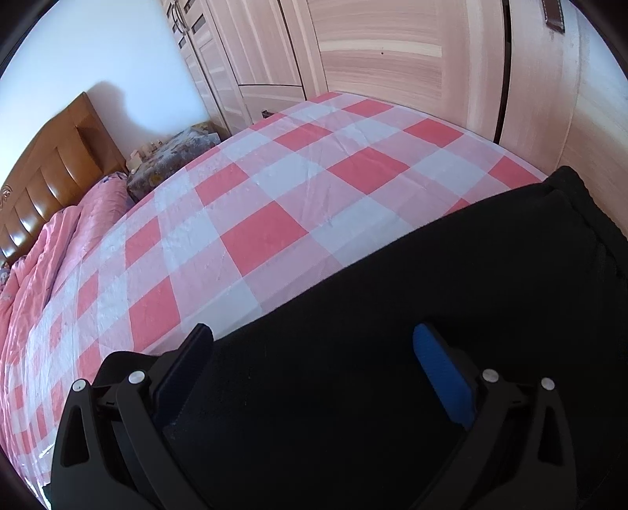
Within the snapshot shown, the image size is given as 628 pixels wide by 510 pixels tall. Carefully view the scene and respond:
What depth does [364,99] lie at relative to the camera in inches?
11.66

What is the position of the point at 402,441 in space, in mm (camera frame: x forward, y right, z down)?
(90, 45, 91)

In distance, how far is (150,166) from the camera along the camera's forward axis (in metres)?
0.993

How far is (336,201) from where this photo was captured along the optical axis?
181 mm

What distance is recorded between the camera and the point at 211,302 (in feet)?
0.500

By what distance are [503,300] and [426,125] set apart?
0.689 ft

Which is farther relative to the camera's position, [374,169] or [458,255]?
[374,169]

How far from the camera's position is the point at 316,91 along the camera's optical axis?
40.0cm

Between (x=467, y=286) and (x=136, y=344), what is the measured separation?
0.767 feet

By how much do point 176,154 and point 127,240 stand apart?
109.0cm

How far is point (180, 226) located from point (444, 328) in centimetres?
23.1

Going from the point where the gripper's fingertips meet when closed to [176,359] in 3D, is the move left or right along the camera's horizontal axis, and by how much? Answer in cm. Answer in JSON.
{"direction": "left", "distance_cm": 5.3}

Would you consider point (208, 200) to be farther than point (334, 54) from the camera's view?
No

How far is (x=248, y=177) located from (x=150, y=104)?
4.991 ft

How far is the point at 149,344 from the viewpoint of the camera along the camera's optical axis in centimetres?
14.2

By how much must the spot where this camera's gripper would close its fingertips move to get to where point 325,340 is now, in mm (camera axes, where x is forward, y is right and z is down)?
(-14, 7, 6)

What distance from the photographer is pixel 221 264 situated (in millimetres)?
169

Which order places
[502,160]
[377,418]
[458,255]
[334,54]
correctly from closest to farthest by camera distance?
[377,418]
[458,255]
[502,160]
[334,54]

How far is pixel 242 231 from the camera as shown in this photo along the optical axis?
0.184 metres

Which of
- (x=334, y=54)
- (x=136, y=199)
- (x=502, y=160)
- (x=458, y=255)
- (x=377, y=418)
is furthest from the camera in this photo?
(x=136, y=199)

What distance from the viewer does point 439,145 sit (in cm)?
19.9

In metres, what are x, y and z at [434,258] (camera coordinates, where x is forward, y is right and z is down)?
(0.129, 0.071, 0.000)

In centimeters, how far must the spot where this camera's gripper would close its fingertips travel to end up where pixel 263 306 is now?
3.2

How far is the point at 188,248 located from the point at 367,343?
0.527 feet

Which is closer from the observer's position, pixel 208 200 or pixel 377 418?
pixel 377 418

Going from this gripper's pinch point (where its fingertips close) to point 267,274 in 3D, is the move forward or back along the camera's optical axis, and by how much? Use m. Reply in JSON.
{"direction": "forward", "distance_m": 0.026}

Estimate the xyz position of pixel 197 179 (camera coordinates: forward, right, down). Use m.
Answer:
(0.255, -0.136, -0.093)
